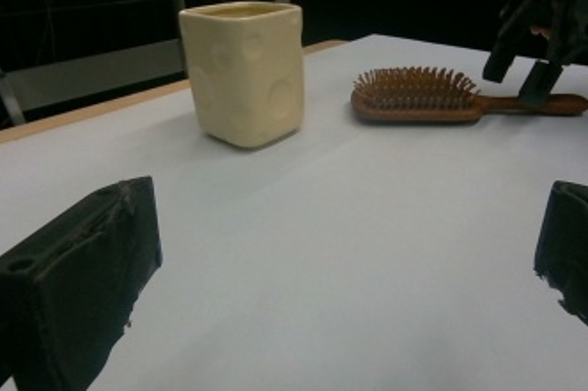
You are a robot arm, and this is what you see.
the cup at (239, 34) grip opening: 9.8cm
